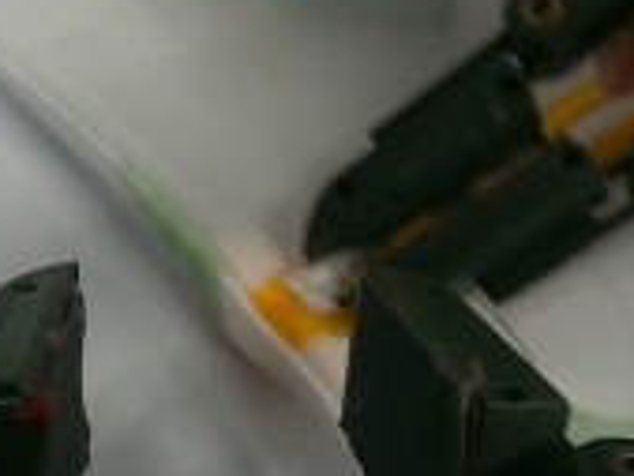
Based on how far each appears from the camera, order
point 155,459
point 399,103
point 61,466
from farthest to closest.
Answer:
point 399,103, point 155,459, point 61,466

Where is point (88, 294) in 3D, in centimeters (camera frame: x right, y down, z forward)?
(-3.8, 0.9, 13.3)

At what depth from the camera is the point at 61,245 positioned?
13.5 centimetres

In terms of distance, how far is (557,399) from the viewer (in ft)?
0.242

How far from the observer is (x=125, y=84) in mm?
154

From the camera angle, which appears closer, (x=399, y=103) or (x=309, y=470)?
(x=309, y=470)

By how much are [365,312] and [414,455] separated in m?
0.021

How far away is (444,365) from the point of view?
78 millimetres

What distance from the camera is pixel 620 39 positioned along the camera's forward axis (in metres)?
0.143

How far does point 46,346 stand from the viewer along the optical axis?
0.255ft

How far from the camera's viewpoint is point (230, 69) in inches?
6.52

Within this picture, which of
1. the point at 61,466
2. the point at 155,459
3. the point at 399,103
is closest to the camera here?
the point at 61,466

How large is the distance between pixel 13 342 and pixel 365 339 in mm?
40

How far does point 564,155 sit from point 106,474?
0.083m

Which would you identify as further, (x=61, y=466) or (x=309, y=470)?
(x=309, y=470)

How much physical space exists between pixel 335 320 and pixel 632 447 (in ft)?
0.187

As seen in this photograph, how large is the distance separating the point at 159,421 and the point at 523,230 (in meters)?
0.062

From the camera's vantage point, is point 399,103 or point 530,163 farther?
point 399,103

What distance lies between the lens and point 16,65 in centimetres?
14.4

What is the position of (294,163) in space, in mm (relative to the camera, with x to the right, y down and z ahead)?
(-5, -14, 161)

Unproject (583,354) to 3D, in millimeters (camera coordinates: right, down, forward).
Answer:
(50, 23, 168)

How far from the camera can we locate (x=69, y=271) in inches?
3.75

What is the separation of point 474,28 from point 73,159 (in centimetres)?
10.3
